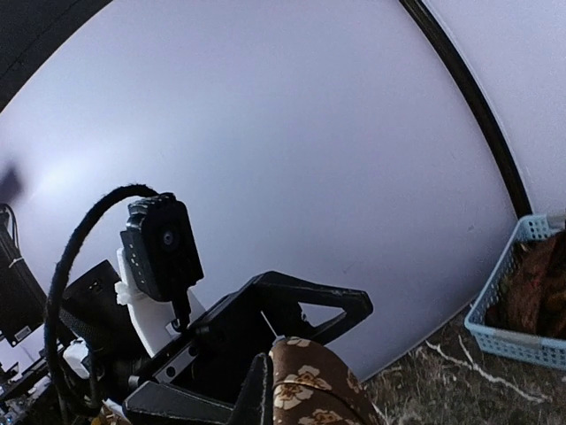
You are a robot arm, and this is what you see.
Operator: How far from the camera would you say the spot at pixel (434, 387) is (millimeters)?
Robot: 402 millimetres
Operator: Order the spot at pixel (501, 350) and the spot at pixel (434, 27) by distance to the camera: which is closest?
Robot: the spot at pixel (501, 350)
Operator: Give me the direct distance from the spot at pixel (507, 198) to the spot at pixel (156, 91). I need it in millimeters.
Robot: 766 millimetres
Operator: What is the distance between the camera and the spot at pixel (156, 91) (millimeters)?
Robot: 488 millimetres
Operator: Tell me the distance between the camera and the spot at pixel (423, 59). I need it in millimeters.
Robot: 505 millimetres
